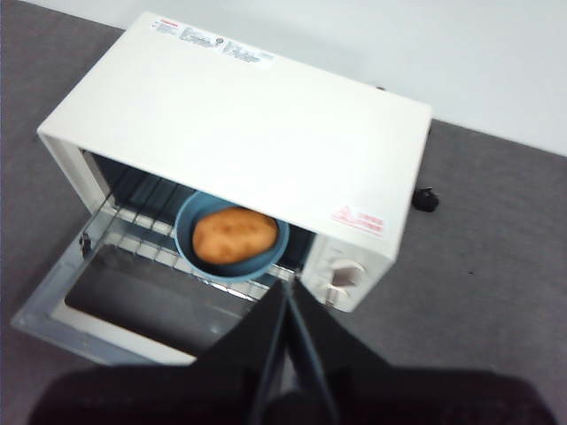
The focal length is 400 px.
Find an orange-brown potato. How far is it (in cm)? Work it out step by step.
Location: (235, 234)
Opposite edges: (193, 248), (274, 221)
Size in pixels = √((274 - 193)² + (248 - 221)²) = 85 px
Real size ≈ 8.9 cm
Distance = focal length × real size / size in pixels = 400 × 8.9 / 85 = 41.9 cm
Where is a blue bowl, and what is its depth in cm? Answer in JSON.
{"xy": [201, 204], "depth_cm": 42.7}
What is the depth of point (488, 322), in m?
0.551
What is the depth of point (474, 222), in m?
0.630
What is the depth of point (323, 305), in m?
0.535
